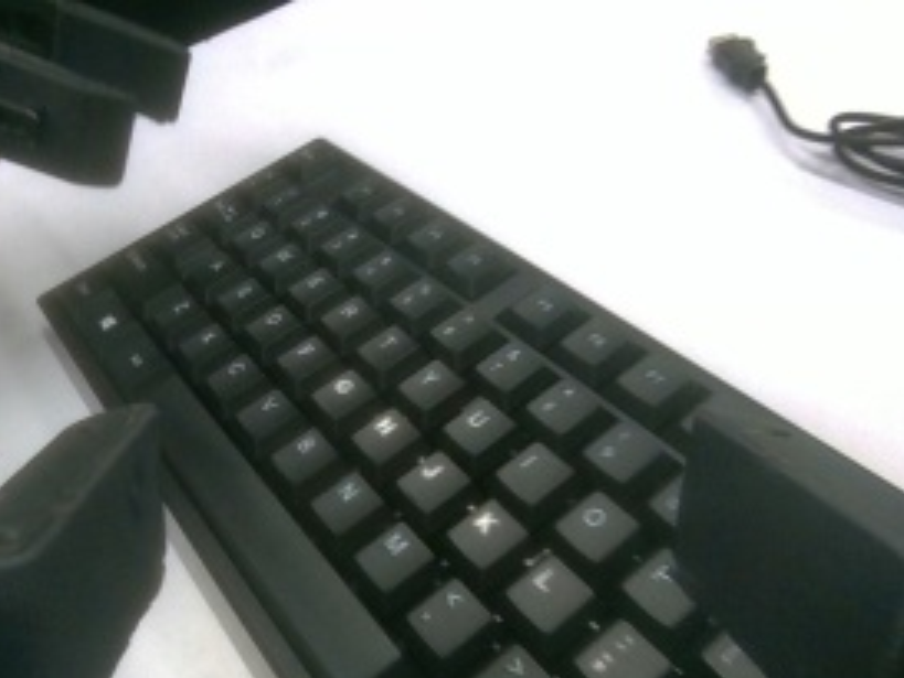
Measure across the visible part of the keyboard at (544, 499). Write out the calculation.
True span: about 12.6 cm
Opposite edges: (277, 671), (725, 383)
Apparent span = sqrt((725 - 277)^2 + (671 - 383)^2) = 533 px
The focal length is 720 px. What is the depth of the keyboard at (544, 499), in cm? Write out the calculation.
Distance from the camera = focal length * true span / apparent span = 720 * 12.6 / 533 = 17.0 cm
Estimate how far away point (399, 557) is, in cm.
16.1
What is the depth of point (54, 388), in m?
0.245
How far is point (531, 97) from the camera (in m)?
0.319
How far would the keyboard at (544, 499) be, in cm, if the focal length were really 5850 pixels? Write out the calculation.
Distance from the camera = focal length * true span / apparent span = 5850 * 12.6 / 533 = 138.3 cm
